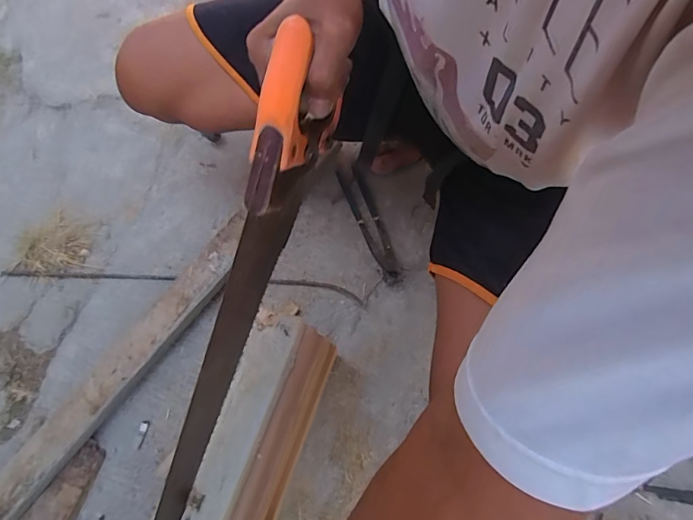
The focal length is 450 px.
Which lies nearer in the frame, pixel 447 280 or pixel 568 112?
pixel 568 112

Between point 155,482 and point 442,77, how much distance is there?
633 millimetres

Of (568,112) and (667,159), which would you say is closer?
(667,159)

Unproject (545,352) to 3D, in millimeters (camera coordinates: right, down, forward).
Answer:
(69, 32, 155)

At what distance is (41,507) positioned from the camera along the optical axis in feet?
1.930

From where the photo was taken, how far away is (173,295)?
0.684 metres

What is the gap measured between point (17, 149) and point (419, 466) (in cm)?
90.1

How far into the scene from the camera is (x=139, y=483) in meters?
0.627

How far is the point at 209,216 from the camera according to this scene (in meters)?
0.765

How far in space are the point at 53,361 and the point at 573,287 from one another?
75.0 centimetres

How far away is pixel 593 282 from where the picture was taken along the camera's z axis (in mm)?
140

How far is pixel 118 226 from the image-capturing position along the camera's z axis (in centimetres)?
76.2

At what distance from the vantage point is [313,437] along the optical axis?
656 millimetres

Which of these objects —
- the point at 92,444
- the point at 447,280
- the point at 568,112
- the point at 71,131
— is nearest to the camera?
the point at 568,112

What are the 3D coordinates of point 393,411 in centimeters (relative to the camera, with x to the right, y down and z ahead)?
(7.1, 22.6, 66.7)

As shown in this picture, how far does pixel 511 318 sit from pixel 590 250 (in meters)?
0.043

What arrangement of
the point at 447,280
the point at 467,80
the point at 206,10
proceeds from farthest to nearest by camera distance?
the point at 206,10 → the point at 447,280 → the point at 467,80

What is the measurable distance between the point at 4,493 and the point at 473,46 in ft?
2.416

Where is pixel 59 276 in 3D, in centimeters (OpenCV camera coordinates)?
(-45.7, 2.6, 72.5)

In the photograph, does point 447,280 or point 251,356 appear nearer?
point 251,356

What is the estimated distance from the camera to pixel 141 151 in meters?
0.809

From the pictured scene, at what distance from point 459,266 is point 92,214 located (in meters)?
0.630

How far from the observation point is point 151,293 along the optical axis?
70.8 centimetres
